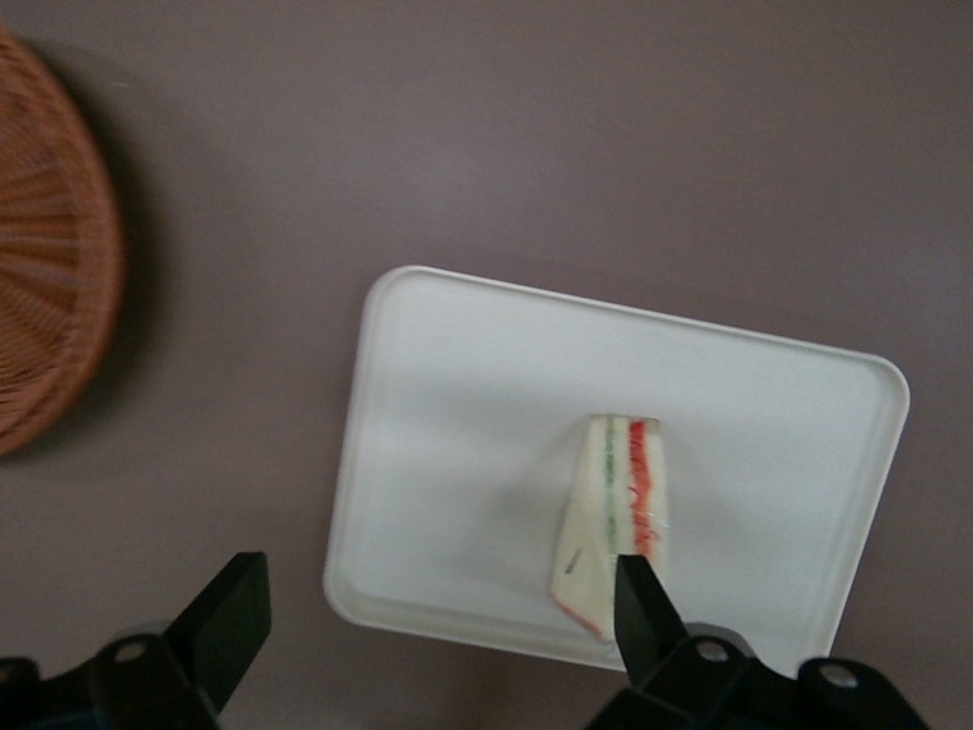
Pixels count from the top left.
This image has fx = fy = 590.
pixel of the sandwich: 614,511
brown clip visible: no
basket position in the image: 46,259
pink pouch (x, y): not in this picture
